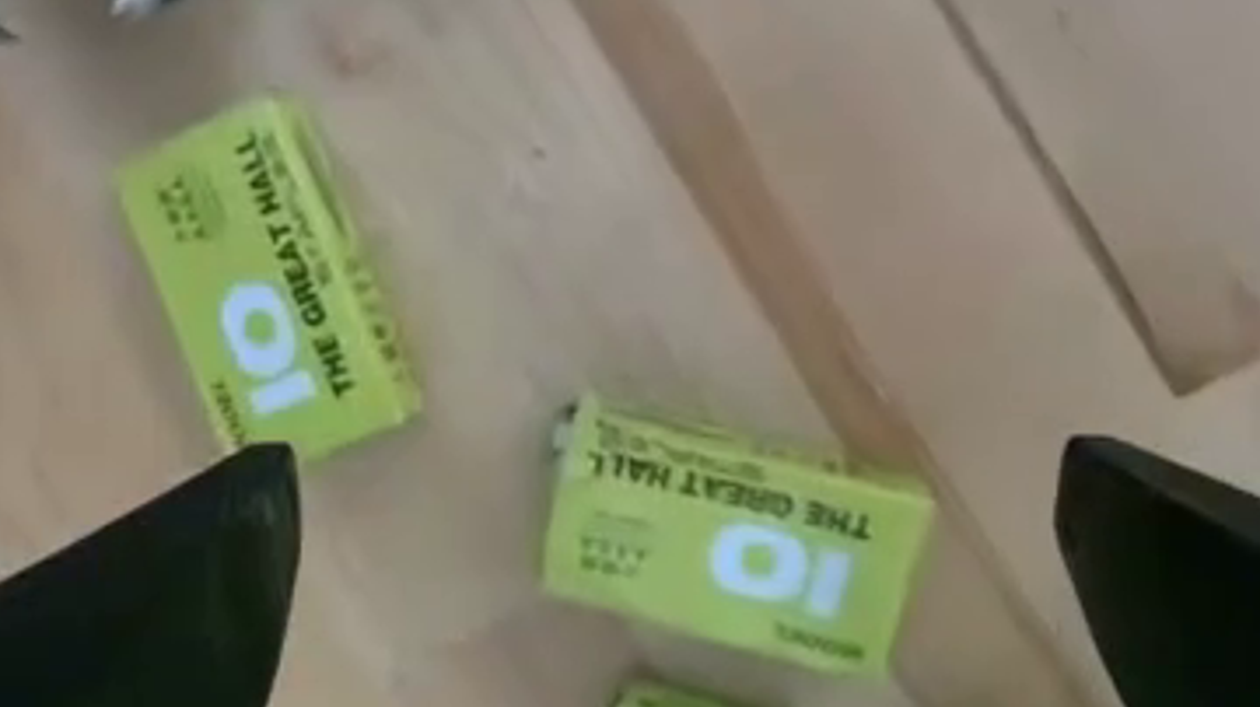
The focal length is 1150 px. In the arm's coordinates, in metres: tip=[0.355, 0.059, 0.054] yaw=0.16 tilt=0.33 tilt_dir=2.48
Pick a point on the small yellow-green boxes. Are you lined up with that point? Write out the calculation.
Small yellow-green boxes: at (743, 537)
Spot straight below the gripper: (771, 386)
Gap right in the image ≈ -0.003 m
Gap up in the image ≈ -0.020 m
Image right, in the arm's axes = (cos(yaw), sin(yaw)) = (cos(0.16), sin(0.16)) = (0.987, 0.159)
Image up, in the arm's axes = (-sin(yaw), cos(yaw)) = (-0.159, 0.987)
Move = gap right · image right + gap up · image up = -0.003 · (0.987, 0.159) + (-0.020) · (-0.159, 0.987) = (0.000, -0.020) m
Goal = tip + move = (0.355, 0.059) + (0.000, -0.020) = (0.355, 0.039) m
Distance to move = √(0.000² + (-0.020)²) = 0.02000 m
Lined up (within 0.02 m)? 0.02000 ≥ 0.02, so no
